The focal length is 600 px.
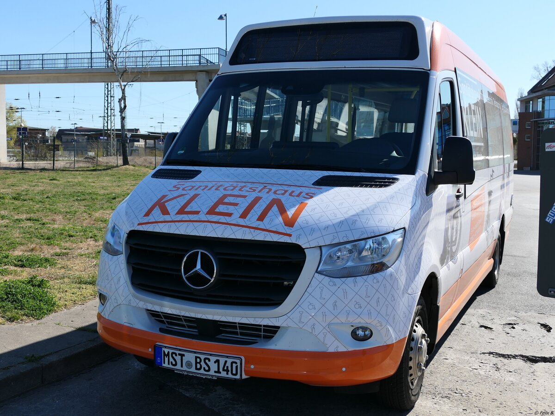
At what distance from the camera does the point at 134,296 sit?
12.1 ft

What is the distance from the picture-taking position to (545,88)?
70.7m

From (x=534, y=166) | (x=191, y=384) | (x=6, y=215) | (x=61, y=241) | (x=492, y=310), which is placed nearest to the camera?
(x=191, y=384)

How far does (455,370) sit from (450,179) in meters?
1.69

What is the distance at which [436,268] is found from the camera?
13.4 ft

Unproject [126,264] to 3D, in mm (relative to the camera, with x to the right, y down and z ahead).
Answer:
(-948, 352, 3766)

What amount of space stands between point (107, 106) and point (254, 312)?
53.9 m

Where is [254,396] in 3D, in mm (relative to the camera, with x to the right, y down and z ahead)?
(-160, 1323, 4211)

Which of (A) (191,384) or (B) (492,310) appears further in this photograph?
(B) (492,310)

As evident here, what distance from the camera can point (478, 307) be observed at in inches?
270

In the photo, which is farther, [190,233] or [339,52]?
[339,52]

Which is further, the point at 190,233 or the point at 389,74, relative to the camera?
the point at 389,74

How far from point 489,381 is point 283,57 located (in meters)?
3.04

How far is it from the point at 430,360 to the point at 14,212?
33.7ft

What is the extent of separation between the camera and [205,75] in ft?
131

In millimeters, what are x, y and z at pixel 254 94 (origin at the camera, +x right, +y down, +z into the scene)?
(-192, -931, 4934)

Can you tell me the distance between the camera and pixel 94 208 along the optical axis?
14.1 meters

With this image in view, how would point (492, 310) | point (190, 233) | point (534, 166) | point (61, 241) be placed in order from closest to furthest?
point (190, 233), point (492, 310), point (61, 241), point (534, 166)

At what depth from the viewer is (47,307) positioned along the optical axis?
18.7ft

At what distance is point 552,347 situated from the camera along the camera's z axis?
18.0 ft

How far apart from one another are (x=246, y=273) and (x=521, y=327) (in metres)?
3.81

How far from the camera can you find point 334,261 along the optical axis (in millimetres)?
3328

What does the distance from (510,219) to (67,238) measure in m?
6.88
